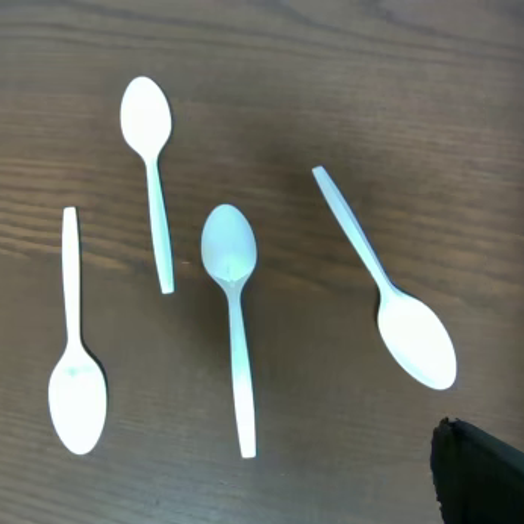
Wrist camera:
On which side, left or right, of the fingers is the white spoon @ (76, 386)?
Answer:
left
how far do the fingers have to go forward to get to the white spoon @ (76, 386)
Answer:
18.2 cm
